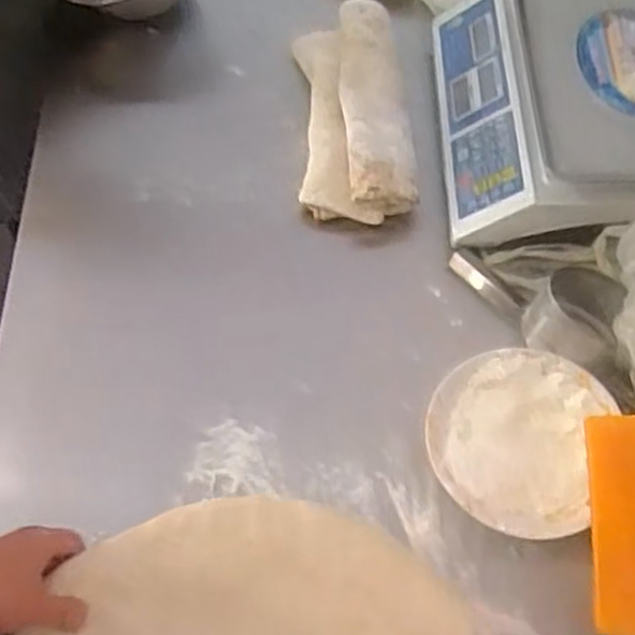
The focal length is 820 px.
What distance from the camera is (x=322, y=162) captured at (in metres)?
0.863

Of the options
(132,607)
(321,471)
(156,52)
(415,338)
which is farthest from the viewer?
(156,52)

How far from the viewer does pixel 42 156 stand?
3.800 feet

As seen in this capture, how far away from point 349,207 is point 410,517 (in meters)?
0.335

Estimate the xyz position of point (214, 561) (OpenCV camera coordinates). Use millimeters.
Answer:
(-86, 203, 682)

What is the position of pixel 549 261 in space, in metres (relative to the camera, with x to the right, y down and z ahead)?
(0.237, -0.057, 0.835)

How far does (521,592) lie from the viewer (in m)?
0.680

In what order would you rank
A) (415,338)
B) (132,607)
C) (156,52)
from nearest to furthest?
1. (132,607)
2. (415,338)
3. (156,52)

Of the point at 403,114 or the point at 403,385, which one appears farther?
the point at 403,114

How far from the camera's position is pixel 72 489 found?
982mm

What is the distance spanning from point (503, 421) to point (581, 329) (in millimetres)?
108

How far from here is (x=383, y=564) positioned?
2.231ft

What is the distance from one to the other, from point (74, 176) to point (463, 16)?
58.8 centimetres

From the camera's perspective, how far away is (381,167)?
0.849m

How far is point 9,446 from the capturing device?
3.253 feet

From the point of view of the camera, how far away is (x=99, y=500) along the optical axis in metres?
0.978

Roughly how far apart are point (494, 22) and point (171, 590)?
67.3 cm

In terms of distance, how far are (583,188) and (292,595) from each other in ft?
1.495

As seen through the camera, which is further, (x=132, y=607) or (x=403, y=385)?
(x=403, y=385)

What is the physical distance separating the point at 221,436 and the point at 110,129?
0.567 m

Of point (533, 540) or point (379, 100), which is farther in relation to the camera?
point (379, 100)

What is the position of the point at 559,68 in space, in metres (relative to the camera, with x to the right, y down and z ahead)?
(0.246, -0.254, 0.832)

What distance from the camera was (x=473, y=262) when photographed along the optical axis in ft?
2.682
